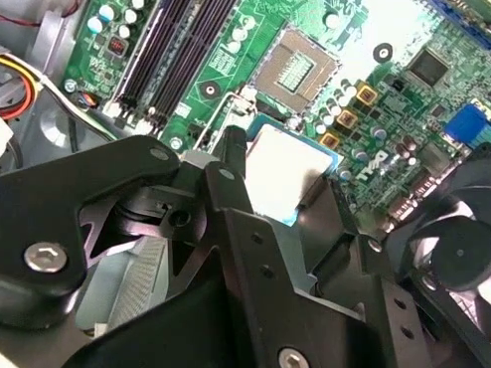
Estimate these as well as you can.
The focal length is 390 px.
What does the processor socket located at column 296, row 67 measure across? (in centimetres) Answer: 3.9
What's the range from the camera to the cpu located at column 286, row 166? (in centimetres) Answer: 15.1
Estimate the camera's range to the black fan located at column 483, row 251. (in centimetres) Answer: 18.0
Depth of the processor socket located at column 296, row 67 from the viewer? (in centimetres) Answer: 23.4
